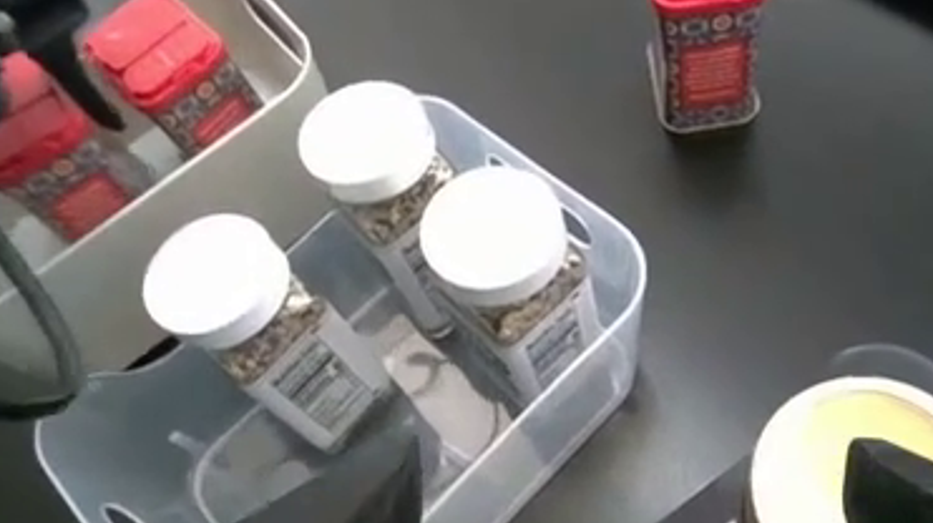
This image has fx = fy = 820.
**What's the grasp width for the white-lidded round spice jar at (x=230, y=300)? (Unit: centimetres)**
Roughly 3.8 centimetres.

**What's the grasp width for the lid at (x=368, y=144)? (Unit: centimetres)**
Roughly 4.2 centimetres.

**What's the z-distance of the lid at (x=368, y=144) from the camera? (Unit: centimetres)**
Roughly 27.5 centimetres.

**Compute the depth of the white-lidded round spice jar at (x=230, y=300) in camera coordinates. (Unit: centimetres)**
Roughly 25.6 centimetres.

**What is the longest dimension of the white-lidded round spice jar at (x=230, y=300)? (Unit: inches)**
Roughly 4.1 inches.

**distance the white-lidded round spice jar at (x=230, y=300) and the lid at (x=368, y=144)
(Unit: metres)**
Roughly 0.069 metres.

